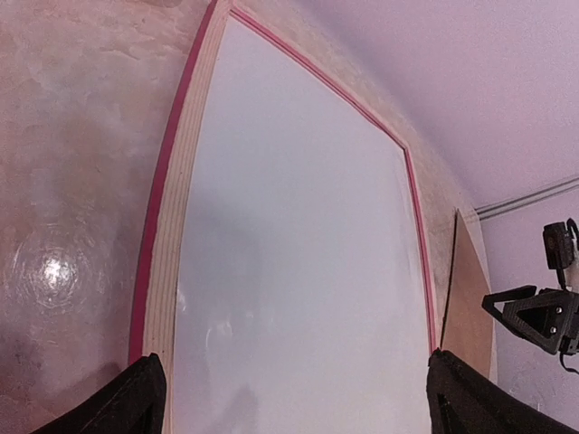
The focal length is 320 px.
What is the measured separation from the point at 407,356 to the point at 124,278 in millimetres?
281

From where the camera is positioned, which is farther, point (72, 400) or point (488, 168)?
point (488, 168)

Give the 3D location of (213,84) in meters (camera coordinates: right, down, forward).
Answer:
(-0.056, -0.097, 0.215)

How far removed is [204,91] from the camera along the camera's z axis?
192 mm

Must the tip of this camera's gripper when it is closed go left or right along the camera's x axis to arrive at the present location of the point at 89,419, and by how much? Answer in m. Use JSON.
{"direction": "left", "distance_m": 0.049}

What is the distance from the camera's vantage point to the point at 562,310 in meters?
0.239

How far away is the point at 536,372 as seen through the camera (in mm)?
591

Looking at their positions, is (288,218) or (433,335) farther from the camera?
(433,335)

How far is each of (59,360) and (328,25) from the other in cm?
49.5

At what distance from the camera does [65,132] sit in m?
0.131

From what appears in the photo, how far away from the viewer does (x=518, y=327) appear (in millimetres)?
256

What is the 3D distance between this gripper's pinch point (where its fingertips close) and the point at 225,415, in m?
0.084

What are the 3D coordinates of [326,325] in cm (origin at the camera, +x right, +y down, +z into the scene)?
(2.6, 7.9, 22.6)

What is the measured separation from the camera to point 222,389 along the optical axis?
151 millimetres

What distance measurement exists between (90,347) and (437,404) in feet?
0.454

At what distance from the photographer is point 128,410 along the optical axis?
0.228 feet

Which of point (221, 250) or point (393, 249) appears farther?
point (393, 249)

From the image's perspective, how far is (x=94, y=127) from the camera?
0.471 ft

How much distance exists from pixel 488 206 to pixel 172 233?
958 mm

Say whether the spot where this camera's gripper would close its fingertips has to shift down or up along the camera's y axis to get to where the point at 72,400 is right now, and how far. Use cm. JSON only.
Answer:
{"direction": "down", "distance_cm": 2.8}

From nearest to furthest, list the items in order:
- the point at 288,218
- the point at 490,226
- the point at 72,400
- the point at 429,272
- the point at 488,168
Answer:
the point at 72,400 < the point at 288,218 < the point at 429,272 < the point at 488,168 < the point at 490,226

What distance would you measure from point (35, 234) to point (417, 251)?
15.11 inches

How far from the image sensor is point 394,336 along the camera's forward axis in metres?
0.288

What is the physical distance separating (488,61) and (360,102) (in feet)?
0.938

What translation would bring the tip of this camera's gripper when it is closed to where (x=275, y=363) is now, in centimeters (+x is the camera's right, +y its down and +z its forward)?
(-1.0, 3.9, 8.9)

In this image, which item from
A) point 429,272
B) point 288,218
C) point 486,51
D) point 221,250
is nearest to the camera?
point 221,250

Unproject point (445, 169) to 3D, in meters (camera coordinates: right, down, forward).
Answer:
(0.345, -0.107, 0.650)
